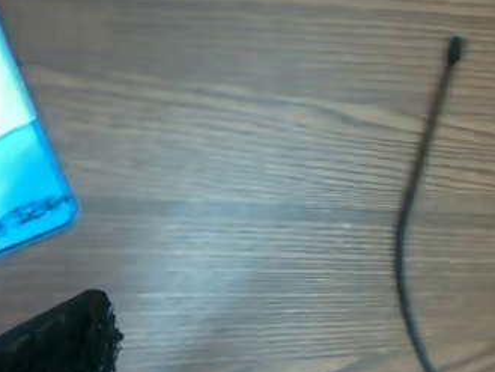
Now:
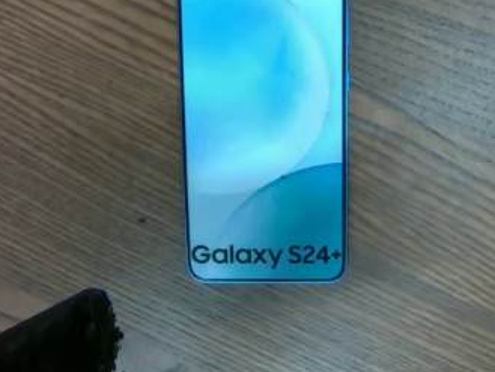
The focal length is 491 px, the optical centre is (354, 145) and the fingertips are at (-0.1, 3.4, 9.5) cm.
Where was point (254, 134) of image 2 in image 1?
out of view
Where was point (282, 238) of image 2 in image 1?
[1, 205]
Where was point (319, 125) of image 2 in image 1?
out of view
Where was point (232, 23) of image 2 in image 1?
out of view
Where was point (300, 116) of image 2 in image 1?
out of view
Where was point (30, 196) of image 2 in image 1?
out of view
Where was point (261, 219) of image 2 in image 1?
out of view
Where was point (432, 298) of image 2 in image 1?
[177, 211]
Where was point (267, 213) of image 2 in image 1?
out of view
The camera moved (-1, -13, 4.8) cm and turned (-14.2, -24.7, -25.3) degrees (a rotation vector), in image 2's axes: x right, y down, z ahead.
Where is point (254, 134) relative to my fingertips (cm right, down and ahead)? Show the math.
In image 1: out of view, so can't triangulate
Estimated depth ~ 22.3 cm
Right of the camera = (x - centre x) * depth / focal length = (254 - 354) * 22.3 / 491 = -4.5 cm
Down from the camera = (y - centre y) * depth / focal length = (134 - 145) * 22.3 / 491 = -0.5 cm
From the fingertips = (right, down, depth) - fingertips = (-4.5, -0.5, 22.3) - (-0.1, 3.4, 9.5) = (-4.4, -3.9, 12.8) cm
Would the fingertips close on that exact spot? no
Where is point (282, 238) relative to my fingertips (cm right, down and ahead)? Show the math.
In image 1: (1, 205)
Lens distortion: small
With the camera's turn undone = (1, 205) rotated by (14.2, 24.7, 25.3) degrees = (279, -7)
Shift in y = -7 - 238 = -245 px
Pixels from centre = -7 - 145 = -152 px
Depth = (focal length * move down - pixels from centre * move ahead) / shift = (491 * (-13) - (-152) * 4.8) / (-245) = (-6383 - (-729.6)) / (-245) = -5653.4 / (-245) = 23.1 cm
Right of the camera = (x - centre x) * depth / focal length = (282 - 354) * 23.1 / 491 = -3.4 cm
Down from the camera = (y - centre y) * depth / focal length = (238 - 145) * 23.1 / 491 = 4.4 cm
From the fingertips = (right, down, depth) - fingertips = (-3.4, 4.4, 23.1) - (-0.1, 3.4, 9.5) = (-3.3, 1.0, 13.6) cm
Would the fingertips close on that exact spot? no
